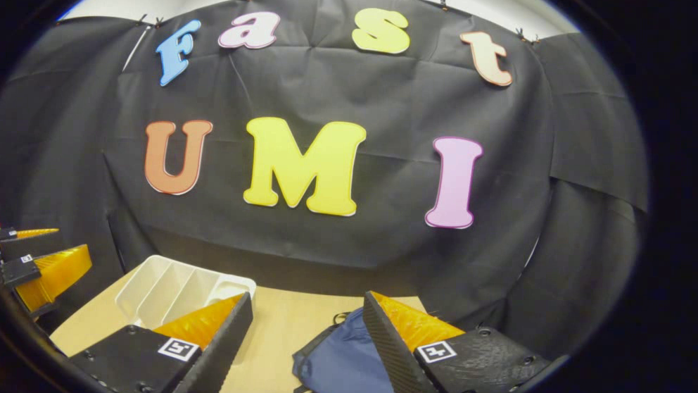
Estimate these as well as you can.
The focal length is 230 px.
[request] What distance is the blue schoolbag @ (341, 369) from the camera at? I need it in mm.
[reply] 415 mm
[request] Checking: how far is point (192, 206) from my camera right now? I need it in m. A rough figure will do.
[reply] 0.66 m
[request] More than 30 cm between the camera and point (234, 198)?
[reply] yes
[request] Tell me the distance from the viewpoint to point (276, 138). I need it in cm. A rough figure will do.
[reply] 64 cm
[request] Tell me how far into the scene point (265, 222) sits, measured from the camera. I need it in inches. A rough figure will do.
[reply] 27 in
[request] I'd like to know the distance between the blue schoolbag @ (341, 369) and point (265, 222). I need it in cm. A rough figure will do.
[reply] 54 cm
